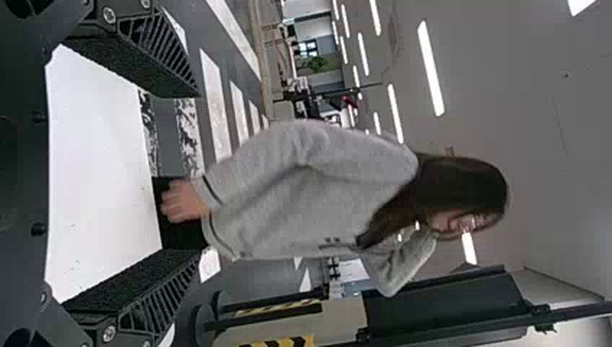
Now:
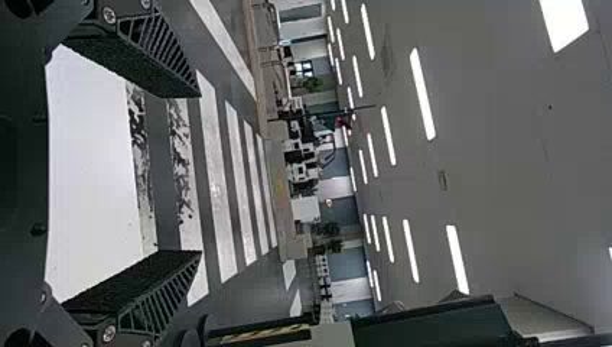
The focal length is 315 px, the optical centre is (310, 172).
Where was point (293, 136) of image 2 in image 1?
[299, 117]
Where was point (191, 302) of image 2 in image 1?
[203, 279]
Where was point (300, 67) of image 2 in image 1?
[305, 46]
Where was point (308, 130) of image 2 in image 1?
[313, 110]
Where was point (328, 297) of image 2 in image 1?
[336, 276]
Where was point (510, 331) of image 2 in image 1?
[521, 300]
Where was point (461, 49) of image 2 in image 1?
[471, 19]
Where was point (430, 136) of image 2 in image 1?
[439, 112]
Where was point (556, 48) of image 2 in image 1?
[574, 11]
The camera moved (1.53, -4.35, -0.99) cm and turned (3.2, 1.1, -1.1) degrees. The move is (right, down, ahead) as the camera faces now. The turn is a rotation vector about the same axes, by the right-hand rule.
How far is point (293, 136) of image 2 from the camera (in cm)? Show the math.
Match in image 1: (299, 117)
Lens distortion: small
Without the rotation = (299, 117) rotated by (-3.2, -1.1, 1.1) degrees = (294, 135)
Parallax in x = 294 - 293 = 1 px, too small to triangulate
Depth ≈ 938.7 cm
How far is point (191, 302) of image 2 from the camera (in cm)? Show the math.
Match in image 1: (203, 279)
Lens distortion: small
Without the rotation = (203, 279) rotated by (-3.2, -1.1, 1.1) degrees = (192, 298)
Parallax in y = 298 - 302 = -4 px, too small to triangulate
Depth ≈ 239.7 cm
